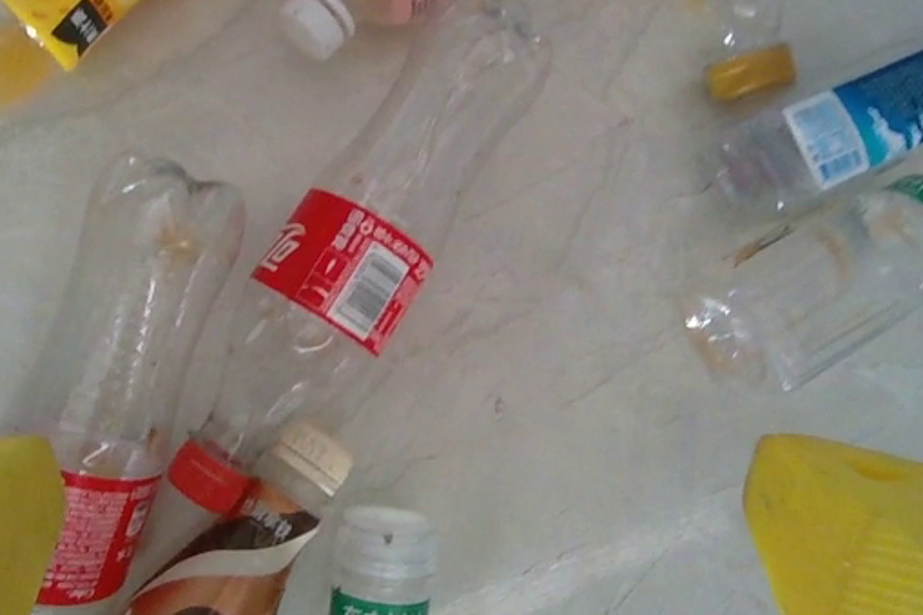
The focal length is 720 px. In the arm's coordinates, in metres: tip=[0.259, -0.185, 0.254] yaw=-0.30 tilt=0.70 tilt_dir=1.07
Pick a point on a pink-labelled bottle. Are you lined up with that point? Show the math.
Pink-labelled bottle: at (160, 238)
Where the gripper would land, going straight down: (317, 402)
Error right in the image ≈ -0.063 m
Error up in the image ≈ 0.063 m
Image right, in the arm's axes = (cos(yaw), sin(yaw)) = (cos(-0.30), sin(-0.30)) = (0.955, -0.296)
Image up, in the arm's axes = (-sin(yaw), cos(yaw)) = (0.296, 0.955)
Move = error right × image right + error up × image up = -0.063 × (0.955, -0.296) + 0.063 × (0.296, 0.955) = (-0.042, 0.079) m
Goal = tip + move = (0.259, -0.185) + (-0.042, 0.079) = (0.217, -0.106) m
Length of the move = √((-0.042)² + 0.079²) = 0.089 m
Lined up (within 0.02 m)? 0.089 ≥ 0.02, so no
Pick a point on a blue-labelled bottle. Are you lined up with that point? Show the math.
Blue-labelled bottle: at (789, 155)
Where the gripper would land, going straight down: (317, 402)
Error right in the image ≈ 0.211 m
Error up in the image ≈ 0.108 m
Image right, in the arm's axes = (cos(yaw), sin(yaw)) = (cos(-0.30), sin(-0.30)) = (0.955, -0.296)
Image up, in the arm's axes = (-sin(yaw), cos(yaw)) = (0.296, 0.955)
Move = error right × image right + error up × image up = 0.211 × (0.955, -0.296) + 0.108 × (0.296, 0.955) = (0.233, 0.041) m
Goal = tip + move = (0.259, -0.185) + (0.233, 0.041) = (0.492, -0.144) m
Length of the move = √(0.233² + 0.041²) = 0.237 m
Lined up (within 0.02 m)? 0.237 ≥ 0.02, so no
